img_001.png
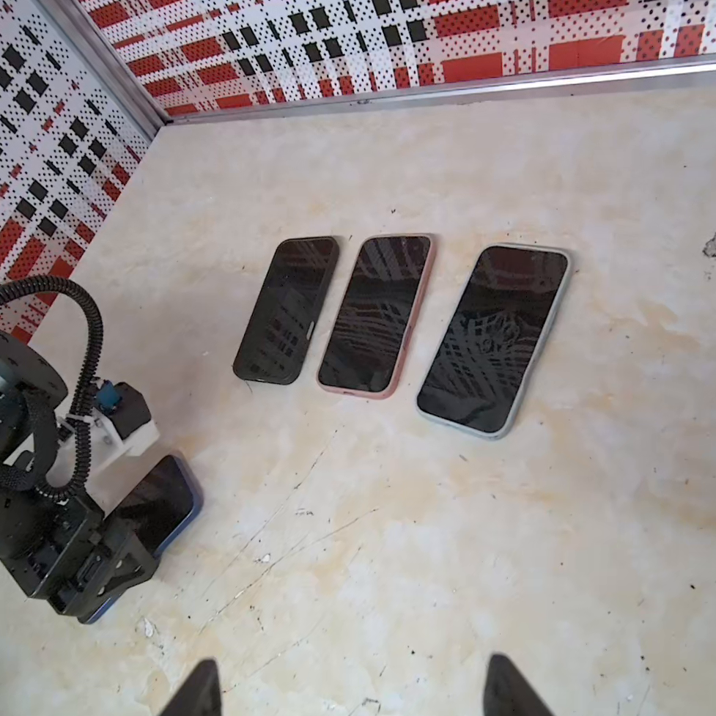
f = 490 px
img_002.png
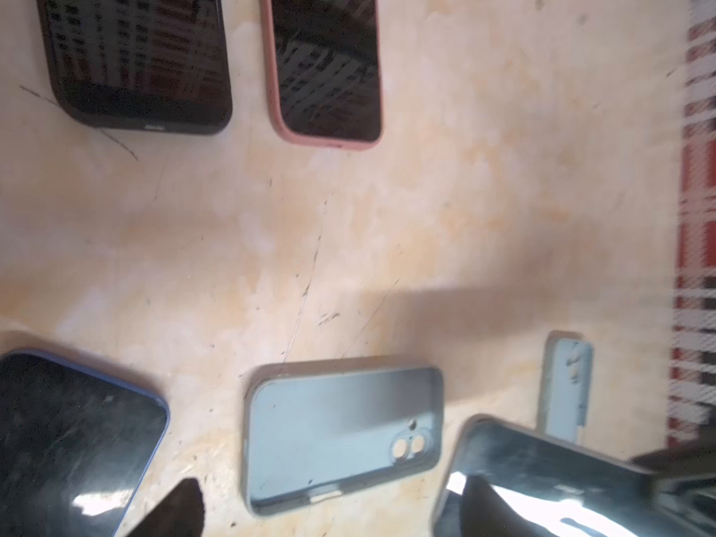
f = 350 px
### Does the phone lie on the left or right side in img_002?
Right

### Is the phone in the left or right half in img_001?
Right

